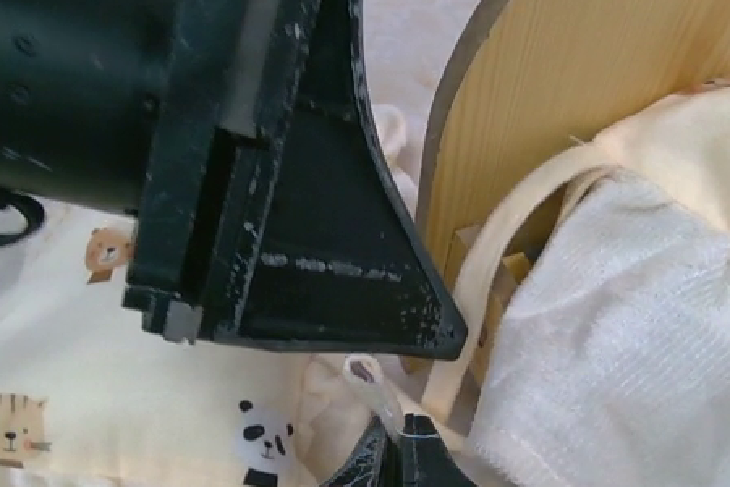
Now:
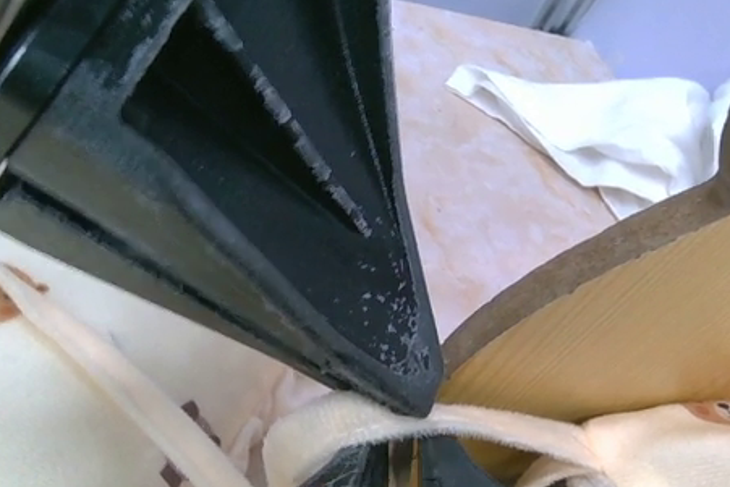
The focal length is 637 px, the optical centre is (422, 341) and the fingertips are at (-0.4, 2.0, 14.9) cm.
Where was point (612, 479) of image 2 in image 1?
[628, 168]
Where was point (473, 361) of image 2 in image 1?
[449, 127]
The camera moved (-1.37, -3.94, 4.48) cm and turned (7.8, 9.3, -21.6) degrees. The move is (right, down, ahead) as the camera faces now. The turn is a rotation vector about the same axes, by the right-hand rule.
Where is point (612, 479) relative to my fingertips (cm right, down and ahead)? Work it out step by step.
Match in image 1: (628, 168)
Lens distortion: small
With the camera's turn undone = (628, 168) rotated by (-7.8, -9.3, 21.6) degrees = (548, 325)
Shift in y = 325 - 479 = -154 px
Pixels from centre = 325 - 341 = -16 px
Depth = (focal length · move down - pixels from centre · move ahead) / shift = (637 · (-3.94) - (-16) · 4.48) / (-154) = (-2509.78 - (-71.68)) / (-154) = -2438.1 / (-154) = 15.8 cm
Right of the camera = (x - centre x) · depth / focal length = (612 - 422) · 15.8 / 637 = 4.7 cm
Down from the camera = (y - centre y) · depth / focal length = (479 - 341) · 15.8 / 637 = 3.4 cm
From the fingertips = (right, down, depth) - fingertips = (4.7, 3.4, 15.8) - (-0.4, 2.0, 14.9) = (5.1, 1.4, 0.9) cm
Would closing now pinch that exact spot? no
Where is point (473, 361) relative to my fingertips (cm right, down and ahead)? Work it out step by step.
Match in image 1: (449, 127)
Lens distortion: small
With the camera's turn undone = (449, 127) rotated by (-7.8, -9.3, 21.6) degrees = (407, 223)
Shift in y = 223 - 361 = -138 px
Pixels from centre = 223 - 341 = -118 px
Depth = (focal length · move down - pixels from centre · move ahead) / shift = (637 · (-3.94) - (-118) · 4.48) / (-138) = (-2509.78 - (-528.64)) / (-138) = -1981.14 / (-138) = 14.4 cm
Right of the camera = (x - centre x) · depth / focal length = (473 - 422) · 14.4 / 637 = 1.2 cm
Down from the camera = (y - centre y) · depth / focal length = (361 - 341) · 14.4 / 637 = 0.5 cm
From the fingertips = (right, down, depth) - fingertips = (1.2, 0.5, 14.4) - (-0.4, 2.0, 14.9) = (1.6, -1.5, -0.5) cm
Would closing now pinch that exact spot? maybe
